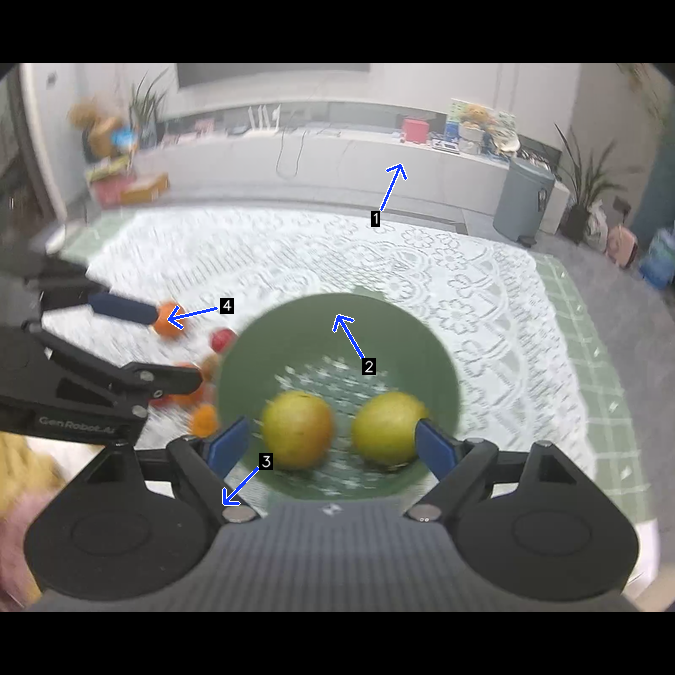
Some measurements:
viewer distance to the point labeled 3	6 centimetres
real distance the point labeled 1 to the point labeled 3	176 centimetres
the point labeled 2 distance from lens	32 centimetres
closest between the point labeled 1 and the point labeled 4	the point labeled 4
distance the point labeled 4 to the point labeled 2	21 centimetres
